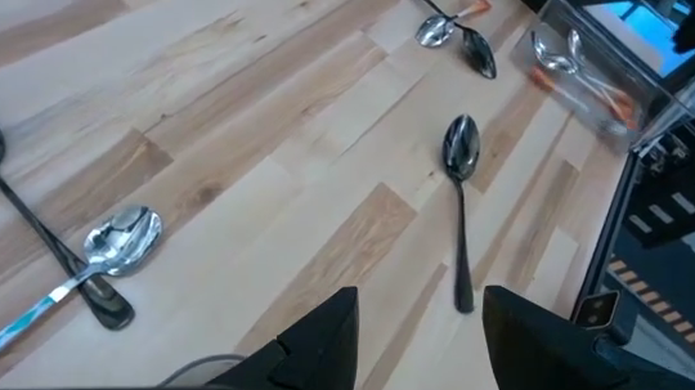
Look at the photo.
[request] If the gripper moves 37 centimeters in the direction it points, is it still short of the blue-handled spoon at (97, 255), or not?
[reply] no
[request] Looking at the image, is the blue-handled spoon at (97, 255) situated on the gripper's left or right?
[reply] left
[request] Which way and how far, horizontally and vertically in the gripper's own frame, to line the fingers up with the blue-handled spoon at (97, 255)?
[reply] left: 19.9 centimeters, down: 5.1 centimeters
